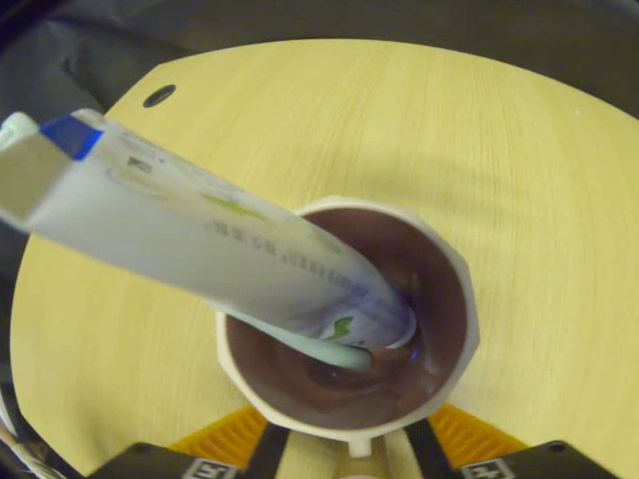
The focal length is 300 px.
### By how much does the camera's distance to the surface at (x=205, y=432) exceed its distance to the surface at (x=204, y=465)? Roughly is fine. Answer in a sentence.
Depth-wise, the surface at (x=205, y=432) exceeds the surface at (x=204, y=465) by 0.03 meters.

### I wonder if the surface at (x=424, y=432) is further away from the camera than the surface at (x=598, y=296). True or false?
False

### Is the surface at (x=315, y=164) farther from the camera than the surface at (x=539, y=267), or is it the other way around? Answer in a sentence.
Between the surface at (x=315, y=164) and the surface at (x=539, y=267), the object deeper in the scene is the surface at (x=315, y=164).

